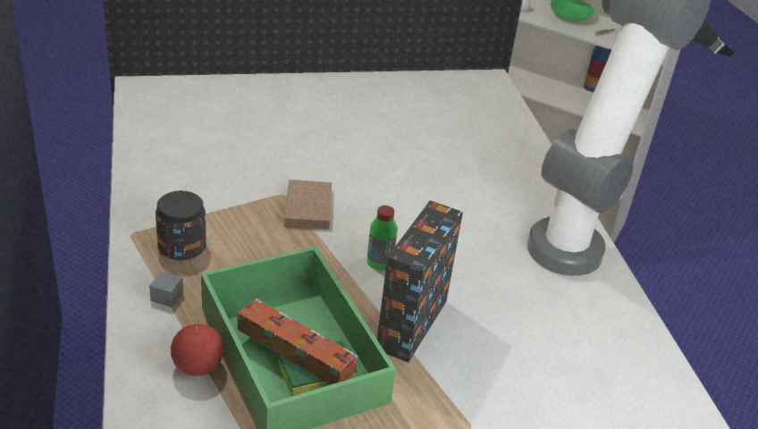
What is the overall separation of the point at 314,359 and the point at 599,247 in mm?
615

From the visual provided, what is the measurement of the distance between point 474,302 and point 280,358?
371 mm

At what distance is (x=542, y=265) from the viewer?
5.532 ft

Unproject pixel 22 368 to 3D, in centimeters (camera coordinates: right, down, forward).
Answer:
(-71.3, 30.8, 184.9)

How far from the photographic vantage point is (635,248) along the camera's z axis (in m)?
2.992

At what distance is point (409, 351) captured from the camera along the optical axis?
4.767 feet

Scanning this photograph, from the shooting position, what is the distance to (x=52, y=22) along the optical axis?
3848mm

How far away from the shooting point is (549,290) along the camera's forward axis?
5.381 ft

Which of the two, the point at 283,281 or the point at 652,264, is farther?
the point at 652,264

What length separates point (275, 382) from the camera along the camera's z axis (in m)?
1.408

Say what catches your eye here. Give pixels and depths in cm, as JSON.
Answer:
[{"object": "box", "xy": [307, 204], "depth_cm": 174.2}]

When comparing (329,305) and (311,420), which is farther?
(329,305)

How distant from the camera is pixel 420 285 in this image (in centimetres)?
136.9

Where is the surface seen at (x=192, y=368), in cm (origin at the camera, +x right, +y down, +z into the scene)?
(-27.6, 22.8, 136.9)

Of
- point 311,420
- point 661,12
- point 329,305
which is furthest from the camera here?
point 329,305

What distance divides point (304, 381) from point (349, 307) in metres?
0.143

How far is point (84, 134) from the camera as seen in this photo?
3.218 metres

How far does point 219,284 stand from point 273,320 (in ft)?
0.435
